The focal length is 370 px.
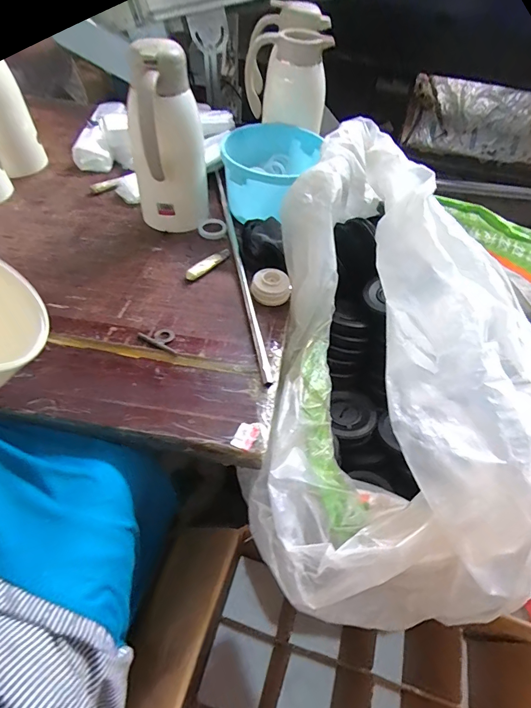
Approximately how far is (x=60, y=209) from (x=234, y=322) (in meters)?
0.36

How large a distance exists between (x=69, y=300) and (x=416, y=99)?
1968mm

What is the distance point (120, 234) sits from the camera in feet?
2.14

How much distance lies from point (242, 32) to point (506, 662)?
1579 millimetres

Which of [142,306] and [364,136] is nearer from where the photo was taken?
[142,306]

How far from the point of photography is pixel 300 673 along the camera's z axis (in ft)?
2.10

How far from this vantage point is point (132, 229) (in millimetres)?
660

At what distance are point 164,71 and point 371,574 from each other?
0.67 meters

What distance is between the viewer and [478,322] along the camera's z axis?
1.405 feet

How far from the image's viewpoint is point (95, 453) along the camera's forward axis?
512mm

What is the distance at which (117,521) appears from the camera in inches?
18.55

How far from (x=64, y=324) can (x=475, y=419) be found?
56.2cm

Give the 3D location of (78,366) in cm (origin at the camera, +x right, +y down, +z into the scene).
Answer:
(-26.2, 1.8, 52.0)

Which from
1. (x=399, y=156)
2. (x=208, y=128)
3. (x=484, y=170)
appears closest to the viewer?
(x=399, y=156)

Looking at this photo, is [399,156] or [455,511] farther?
[399,156]

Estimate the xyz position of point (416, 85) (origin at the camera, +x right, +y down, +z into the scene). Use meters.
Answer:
(0.732, -1.303, 1.799)

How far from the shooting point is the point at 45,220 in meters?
0.64

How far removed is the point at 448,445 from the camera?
0.40 metres

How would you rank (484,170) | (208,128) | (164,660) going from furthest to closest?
(484,170), (208,128), (164,660)

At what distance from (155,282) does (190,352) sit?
0.481 ft

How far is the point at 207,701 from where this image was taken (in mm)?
618

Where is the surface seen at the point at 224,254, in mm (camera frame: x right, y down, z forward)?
(-73, -176, 656)
